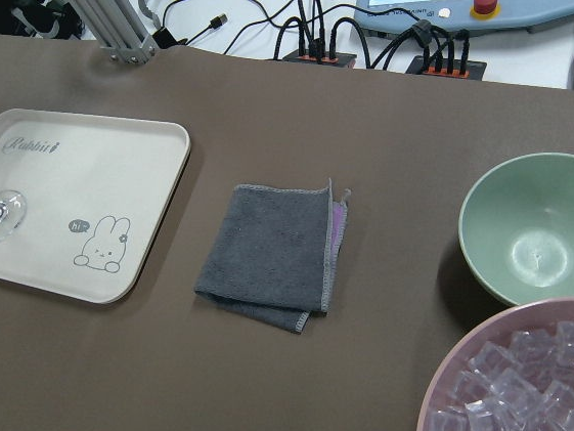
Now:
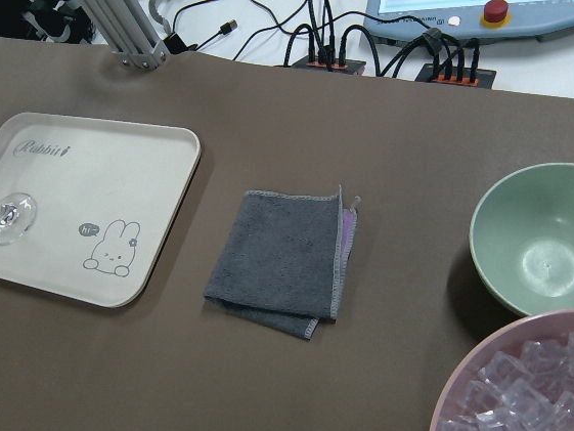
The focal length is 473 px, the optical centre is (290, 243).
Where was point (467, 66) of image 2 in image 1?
[457, 57]
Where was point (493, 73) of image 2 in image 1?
[484, 64]
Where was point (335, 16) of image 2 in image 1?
[325, 9]
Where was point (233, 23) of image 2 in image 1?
[223, 17]
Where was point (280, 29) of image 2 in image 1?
[271, 22]
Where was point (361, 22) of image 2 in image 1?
[351, 14]
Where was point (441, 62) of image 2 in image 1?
[431, 54]
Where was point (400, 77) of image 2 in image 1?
[390, 69]
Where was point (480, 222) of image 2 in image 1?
[469, 213]
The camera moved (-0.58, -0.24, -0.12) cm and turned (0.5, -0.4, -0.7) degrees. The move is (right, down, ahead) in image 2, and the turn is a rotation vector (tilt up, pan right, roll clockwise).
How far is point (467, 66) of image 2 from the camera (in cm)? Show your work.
Same point in image 1: (457, 57)
Lens distortion: small
Without the rotation = (457, 57) rotated by (-0.5, 0.4, 0.7) degrees = (462, 63)
Parallax in x = 462 - 467 = -5 px, too small to triangulate
Depth by eye ~ 59.5 cm
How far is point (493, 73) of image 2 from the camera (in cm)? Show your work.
Same point in image 1: (484, 64)
Lens distortion: small
Without the rotation = (484, 64) rotated by (-0.5, 0.4, 0.7) degrees = (489, 71)
Parallax in x = 489 - 493 = -4 px, too small to triangulate
Depth by eye ~ 59.3 cm
